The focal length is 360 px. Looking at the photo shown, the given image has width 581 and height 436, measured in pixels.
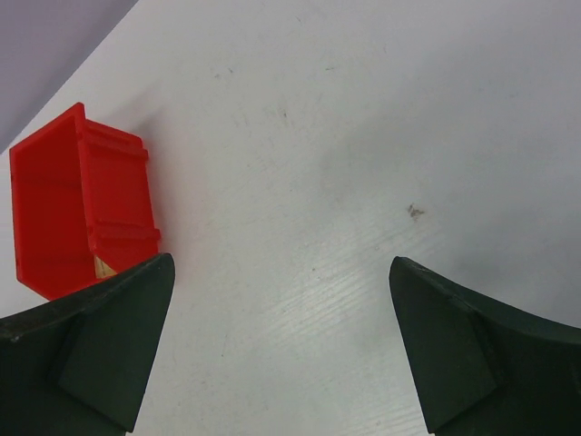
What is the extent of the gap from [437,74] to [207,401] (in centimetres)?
33.1

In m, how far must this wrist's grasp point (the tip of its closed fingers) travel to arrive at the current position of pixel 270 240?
0.157

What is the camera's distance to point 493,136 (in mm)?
237

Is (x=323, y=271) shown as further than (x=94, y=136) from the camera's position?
No

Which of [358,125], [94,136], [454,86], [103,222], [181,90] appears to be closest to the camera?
[454,86]

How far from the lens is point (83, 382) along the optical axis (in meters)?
0.082

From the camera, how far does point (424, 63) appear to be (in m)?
0.262

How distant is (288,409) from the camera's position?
0.932ft

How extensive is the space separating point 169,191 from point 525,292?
1.030 ft

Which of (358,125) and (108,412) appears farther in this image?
(358,125)

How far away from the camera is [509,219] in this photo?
0.748 ft

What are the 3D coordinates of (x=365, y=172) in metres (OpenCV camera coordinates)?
(0.059, -0.034, 0.274)

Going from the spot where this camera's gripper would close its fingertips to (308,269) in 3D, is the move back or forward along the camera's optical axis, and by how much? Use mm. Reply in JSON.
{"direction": "forward", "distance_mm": 138}

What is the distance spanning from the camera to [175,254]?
0.352m

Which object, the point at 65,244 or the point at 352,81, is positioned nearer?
the point at 352,81

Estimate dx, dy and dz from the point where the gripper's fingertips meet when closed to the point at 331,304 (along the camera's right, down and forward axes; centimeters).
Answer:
(3.6, 4.9, 12.7)

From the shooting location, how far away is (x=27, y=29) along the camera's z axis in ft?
1.371

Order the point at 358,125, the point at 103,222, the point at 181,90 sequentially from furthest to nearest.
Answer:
1. the point at 181,90
2. the point at 103,222
3. the point at 358,125

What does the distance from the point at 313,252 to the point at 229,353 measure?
120mm

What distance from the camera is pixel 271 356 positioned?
29.5 centimetres

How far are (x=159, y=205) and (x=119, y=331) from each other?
285mm

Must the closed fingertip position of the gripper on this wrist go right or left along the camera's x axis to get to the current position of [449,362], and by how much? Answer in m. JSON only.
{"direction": "right", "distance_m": 0.046}

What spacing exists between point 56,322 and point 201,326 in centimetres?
26.7

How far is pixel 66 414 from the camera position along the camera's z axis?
0.252 feet

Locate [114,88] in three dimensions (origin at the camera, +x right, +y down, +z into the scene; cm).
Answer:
(-20.6, -15.2, 42.1)

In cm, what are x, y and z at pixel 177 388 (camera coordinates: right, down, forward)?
(-10.5, 16.3, 33.6)

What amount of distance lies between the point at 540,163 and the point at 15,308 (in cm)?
59.9
